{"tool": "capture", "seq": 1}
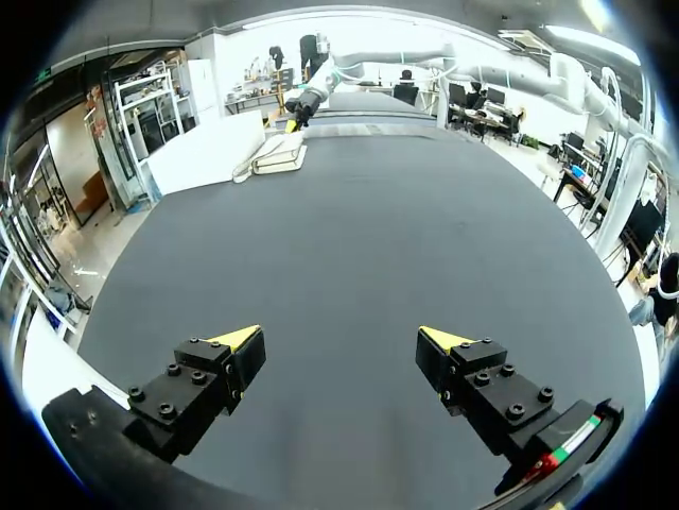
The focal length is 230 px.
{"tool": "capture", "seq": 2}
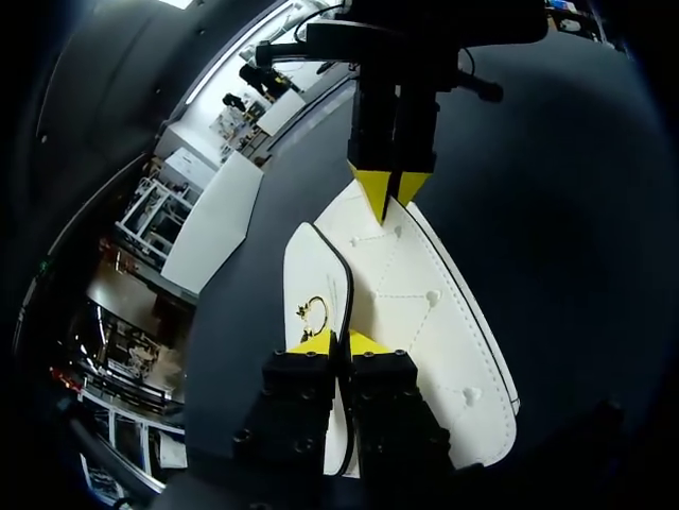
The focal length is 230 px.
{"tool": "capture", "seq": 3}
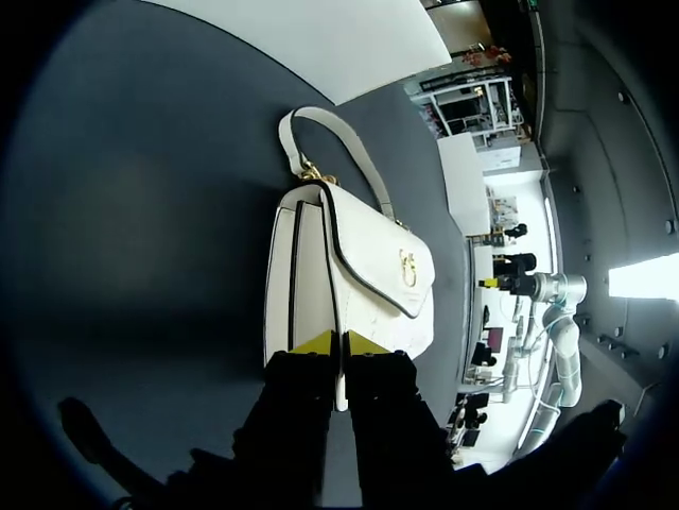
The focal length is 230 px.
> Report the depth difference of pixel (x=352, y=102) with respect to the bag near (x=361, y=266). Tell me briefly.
My estimate is 0.139 m.
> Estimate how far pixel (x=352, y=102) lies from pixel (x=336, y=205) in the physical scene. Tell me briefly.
About 0.236 m, straight-line.
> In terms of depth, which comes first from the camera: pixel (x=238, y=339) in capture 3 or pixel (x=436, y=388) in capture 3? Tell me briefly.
Pixel (x=238, y=339) in capture 3 sits closer.
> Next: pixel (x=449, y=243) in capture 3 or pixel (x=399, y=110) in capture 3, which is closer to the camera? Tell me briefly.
Pixel (x=399, y=110) in capture 3 is closer to the camera.
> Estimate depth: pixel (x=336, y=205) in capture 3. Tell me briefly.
The camera is 0.130 m from pixel (x=336, y=205) in capture 3.
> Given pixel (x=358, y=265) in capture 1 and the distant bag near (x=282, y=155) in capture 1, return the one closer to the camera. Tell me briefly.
Looks like pixel (x=358, y=265) in capture 1.
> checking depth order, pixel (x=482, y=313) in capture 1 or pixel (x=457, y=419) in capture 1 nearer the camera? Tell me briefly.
That would be pixel (x=457, y=419) in capture 1.
